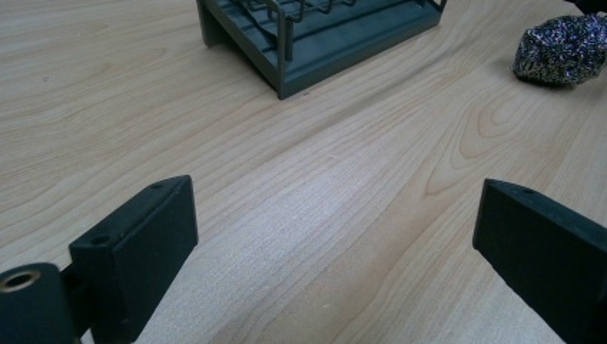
**Question:** Depth estimate for the basket near (315,43), please. In cm, please. Roughly is fine.
**Answer:** Estimated at 24 centimetres.

**Question:** Could you check which is nearer to the camera, pixel (420,152) or pixel (115,177)?
**Answer:** Pixel (115,177) is nearer the lens.

**Question:** Is the distance from the camera to pixel (172,205) greater than the distance to pixel (108,105)? (Y/N)
**Answer:** N

**Question:** From this vantage point, how far off is pixel (264,126) in cm? Roughly is fine.
**Answer:** Estimated at 20 centimetres.

**Question:** Guess how far pixel (340,125) is from the lens. In cm, please. Roughly is fine.
**Answer:** Its depth is about 20 centimetres.

**Question:** How far is pixel (264,126) located from the basket near (315,43) in cm? Roughly is fine.
**Answer:** approx 9 centimetres

**Question:** Range to pixel (533,211) in cm? Roughly is fine.
**Answer:** I'd say 7 centimetres.

